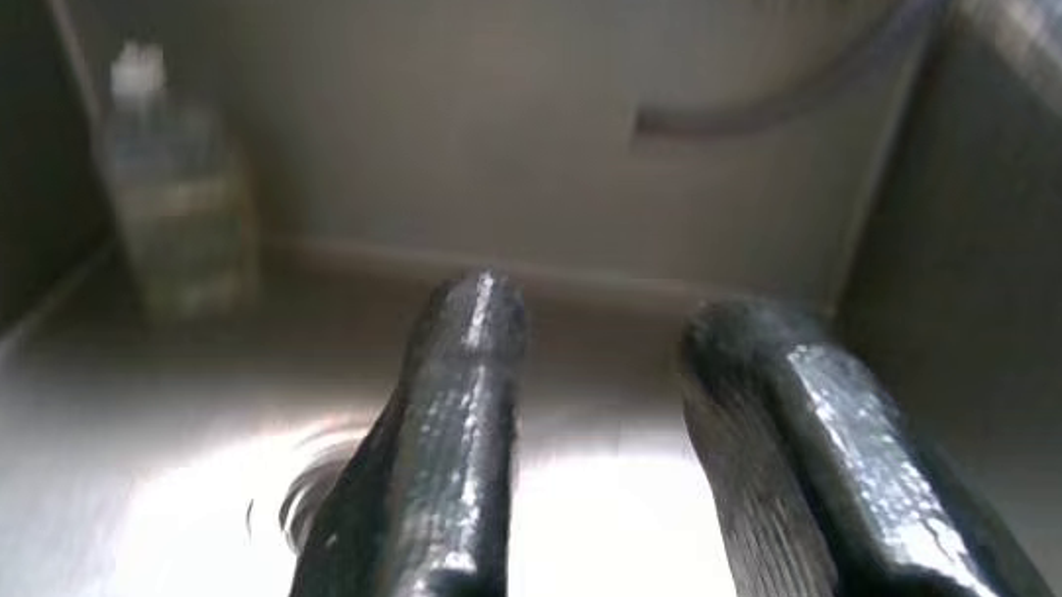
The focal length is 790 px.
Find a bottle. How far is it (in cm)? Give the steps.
Location: (169, 213)
Opposite edges: (138, 45), (215, 313)
Apparent size = √((215 - 138)² + (313 - 45)²) = 279 px
Physical size ≈ 17.4 cm
Distance = focal length × physical size / apparent size = 790 × 17.4 / 279 = 49.3 cm
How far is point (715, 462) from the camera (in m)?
0.084
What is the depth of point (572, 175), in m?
0.475
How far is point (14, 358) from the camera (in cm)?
47.9
